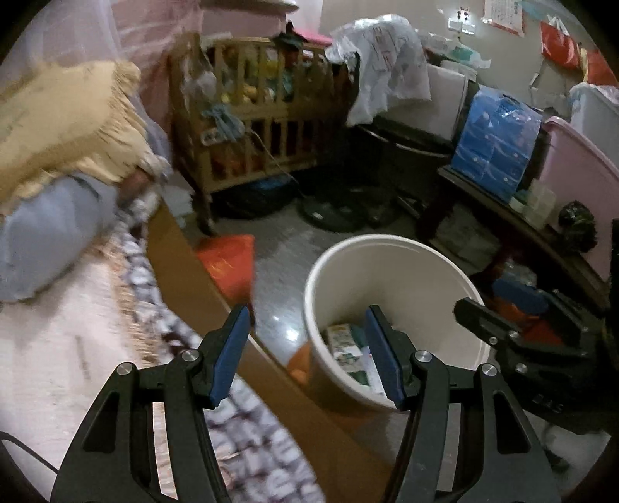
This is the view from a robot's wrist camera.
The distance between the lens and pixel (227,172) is 36.4 in.
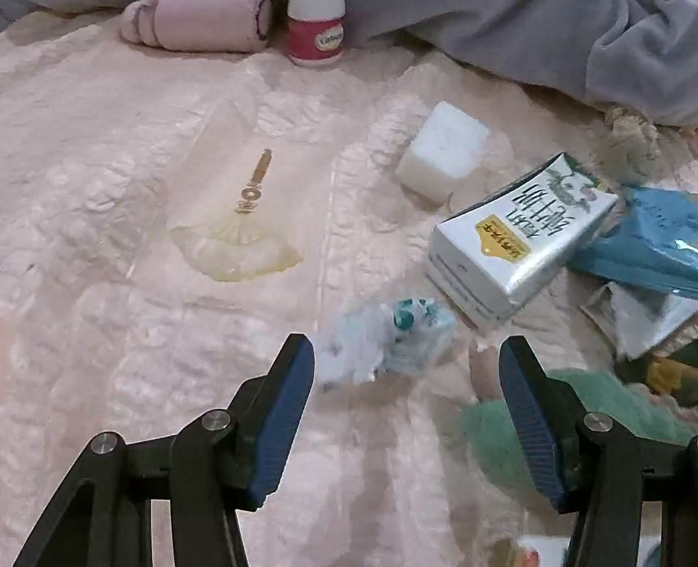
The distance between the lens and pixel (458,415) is 6.6 in.
